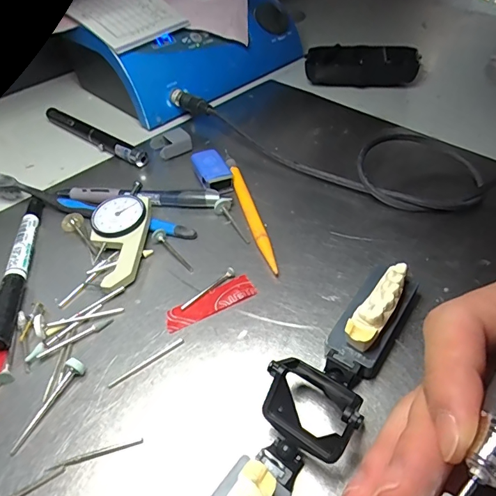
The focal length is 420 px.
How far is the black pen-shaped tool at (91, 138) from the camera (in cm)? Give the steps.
Opposite edges: (45, 113), (147, 162)
Real size parallel to the image plane: about 10.4 cm
Size in the image = sqrt((147 - 45)^2 + (162 - 113)^2) = 113 px
Depth = focal length * real size / size in the image = 420 * 10.4 / 113 = 38.7 cm
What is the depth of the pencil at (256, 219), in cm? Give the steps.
Opposite edges: (229, 159), (277, 277)
Real size parallel to the image plane: about 8.8 cm
Size in the image = sqrt((277 - 229)^2 + (277 - 159)^2) = 127 px
Depth = focal length * real size / size in the image = 420 * 8.8 / 127 = 29.1 cm
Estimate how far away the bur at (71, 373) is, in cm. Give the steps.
Opposite edges: (74, 357), (13, 455)
Real size parallel to the image plane: about 5.7 cm
Size in the image = sqrt((74 - 13)^2 + (455 - 357)^2) = 115 px
Depth = focal length * real size / size in the image = 420 * 5.7 / 115 = 20.8 cm
